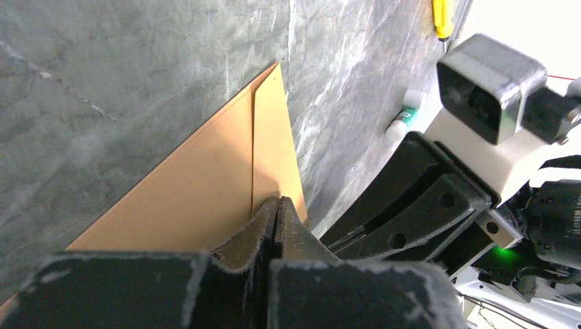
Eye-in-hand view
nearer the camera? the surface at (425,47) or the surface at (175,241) The surface at (175,241).
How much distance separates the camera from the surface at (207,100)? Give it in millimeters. 94 mm.
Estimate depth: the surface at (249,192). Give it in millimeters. 130 mm.
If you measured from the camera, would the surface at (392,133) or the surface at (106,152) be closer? The surface at (106,152).
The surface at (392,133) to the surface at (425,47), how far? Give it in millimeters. 117 mm.
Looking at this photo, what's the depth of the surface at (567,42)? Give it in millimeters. 539 mm.
